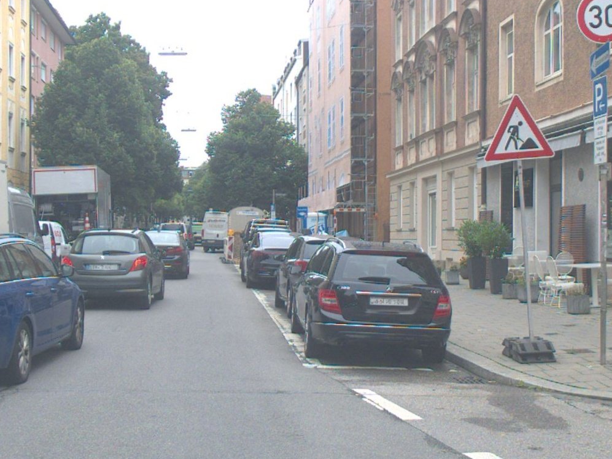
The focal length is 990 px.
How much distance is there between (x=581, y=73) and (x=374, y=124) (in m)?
26.5

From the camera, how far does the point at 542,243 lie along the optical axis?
81.0 feet

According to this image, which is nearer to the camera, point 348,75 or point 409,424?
point 409,424

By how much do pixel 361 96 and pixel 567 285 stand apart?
35194 mm

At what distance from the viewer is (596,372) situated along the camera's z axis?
1084 centimetres

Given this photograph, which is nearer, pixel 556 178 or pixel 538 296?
pixel 538 296

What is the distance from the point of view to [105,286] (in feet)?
59.1

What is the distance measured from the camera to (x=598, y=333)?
46.3 feet

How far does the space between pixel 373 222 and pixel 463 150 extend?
18102 mm

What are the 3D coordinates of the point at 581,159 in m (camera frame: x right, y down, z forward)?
(6.02, -1.46, 21.93)

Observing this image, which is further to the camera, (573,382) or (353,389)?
(573,382)

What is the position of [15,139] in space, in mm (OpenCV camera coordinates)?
(-16809, -4952, 56683)

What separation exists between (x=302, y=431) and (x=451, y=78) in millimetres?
27186

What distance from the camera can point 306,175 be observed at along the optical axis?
248 feet

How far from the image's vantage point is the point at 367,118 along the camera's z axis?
155ft

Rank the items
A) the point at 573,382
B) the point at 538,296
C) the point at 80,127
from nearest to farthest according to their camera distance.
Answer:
the point at 573,382
the point at 538,296
the point at 80,127

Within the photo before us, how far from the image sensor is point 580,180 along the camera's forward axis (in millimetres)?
21972

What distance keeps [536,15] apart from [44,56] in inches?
1940

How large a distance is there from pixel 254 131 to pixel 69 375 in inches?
2491

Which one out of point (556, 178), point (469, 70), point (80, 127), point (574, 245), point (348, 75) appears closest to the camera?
point (574, 245)

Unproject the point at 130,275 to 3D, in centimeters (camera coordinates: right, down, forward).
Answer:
(-323, 82, 1814)

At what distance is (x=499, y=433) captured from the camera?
7.85 meters

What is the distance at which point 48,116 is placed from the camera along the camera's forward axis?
56.8 m
